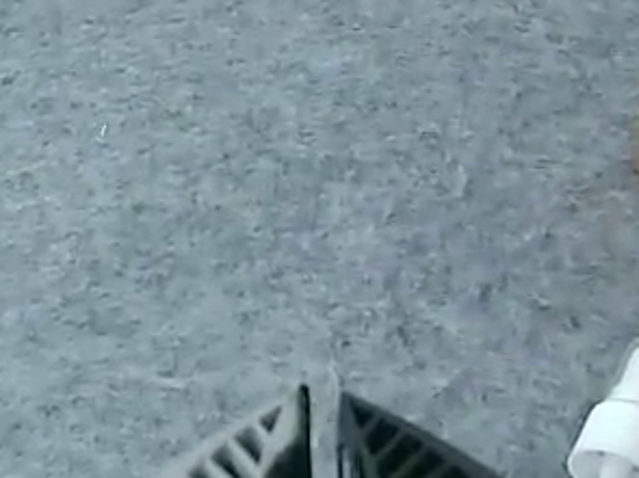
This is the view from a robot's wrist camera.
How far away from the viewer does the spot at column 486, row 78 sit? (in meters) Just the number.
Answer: 0.342
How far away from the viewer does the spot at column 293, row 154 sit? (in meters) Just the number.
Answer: 0.325
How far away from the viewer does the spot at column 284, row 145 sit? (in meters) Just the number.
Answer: 0.329
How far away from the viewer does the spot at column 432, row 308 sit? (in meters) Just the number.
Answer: 0.280
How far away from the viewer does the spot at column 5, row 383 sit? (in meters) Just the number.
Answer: 0.276
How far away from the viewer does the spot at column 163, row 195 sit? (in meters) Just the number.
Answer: 0.318
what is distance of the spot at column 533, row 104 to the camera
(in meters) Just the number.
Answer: 0.331
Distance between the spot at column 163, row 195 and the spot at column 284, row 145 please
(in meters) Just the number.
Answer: 0.043
